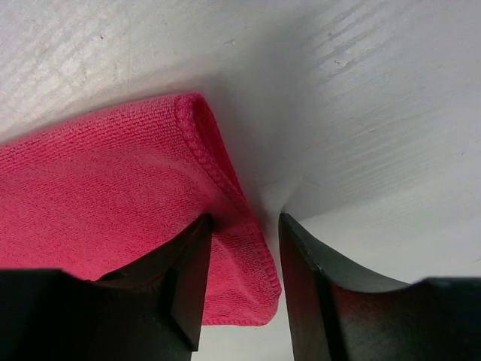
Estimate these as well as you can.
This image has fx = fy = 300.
Find: distance between gripper tips and the pink towel at 101,187. about 2.7 in
